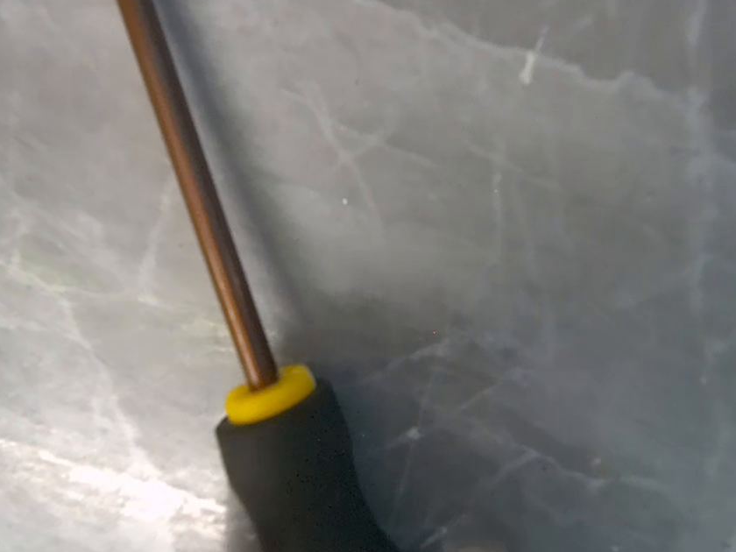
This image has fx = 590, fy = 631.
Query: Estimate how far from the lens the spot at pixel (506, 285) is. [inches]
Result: 3.6
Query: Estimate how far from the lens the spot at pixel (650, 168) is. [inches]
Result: 3.4
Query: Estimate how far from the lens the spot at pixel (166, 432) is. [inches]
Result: 4.0
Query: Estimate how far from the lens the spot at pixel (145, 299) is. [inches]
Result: 3.9
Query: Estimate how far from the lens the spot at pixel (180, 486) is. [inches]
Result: 4.1
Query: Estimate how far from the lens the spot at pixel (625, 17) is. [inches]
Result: 3.3
